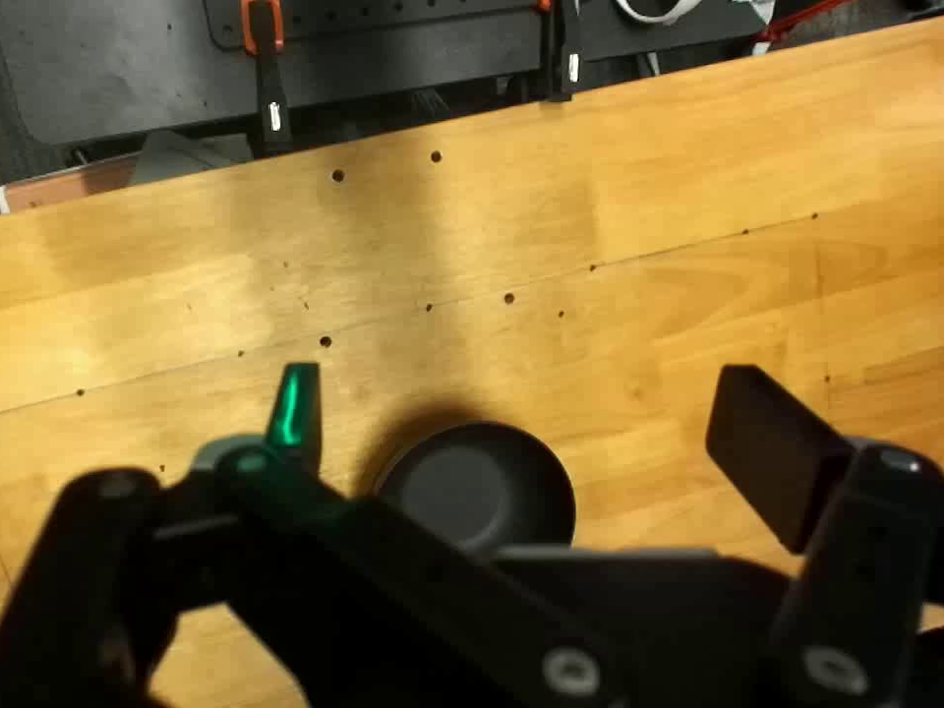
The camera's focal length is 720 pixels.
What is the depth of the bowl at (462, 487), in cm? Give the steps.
Real size: about 15.7 cm
Edges: (411, 447), (574, 532)
Size in pixels = sqrt((574 - 411)^2 + (532 - 447)^2) = 184 px
Distance from the camera = focal length * real size / size in pixels = 720 * 15.7 / 184 = 61.4 cm
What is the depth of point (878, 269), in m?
0.668
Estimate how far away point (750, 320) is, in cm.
65.7
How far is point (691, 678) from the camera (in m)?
0.078
